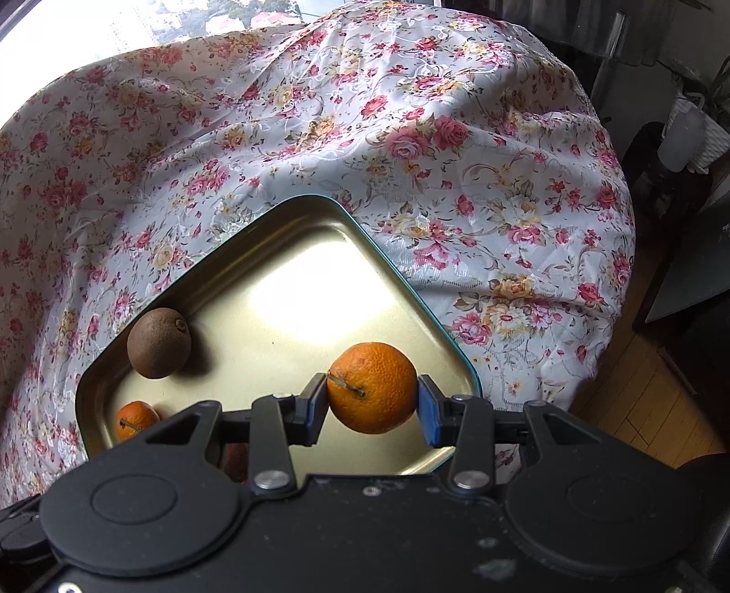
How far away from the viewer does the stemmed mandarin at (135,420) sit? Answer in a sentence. In camera coordinates, the stemmed mandarin at (135,420) has a depth of 20.0 centimetres.
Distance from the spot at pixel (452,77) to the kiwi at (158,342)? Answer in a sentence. The actual distance between the kiwi at (158,342) and the spot at pixel (452,77) is close to 31.4 centimetres.
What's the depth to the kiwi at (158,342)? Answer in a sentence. Relative to the camera, the kiwi at (158,342) sits at a depth of 20.8 centimetres.
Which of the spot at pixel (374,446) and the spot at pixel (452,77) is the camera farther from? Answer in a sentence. Comparing how far the spot at pixel (374,446) and the spot at pixel (452,77) are from the camera, the farther is the spot at pixel (452,77).
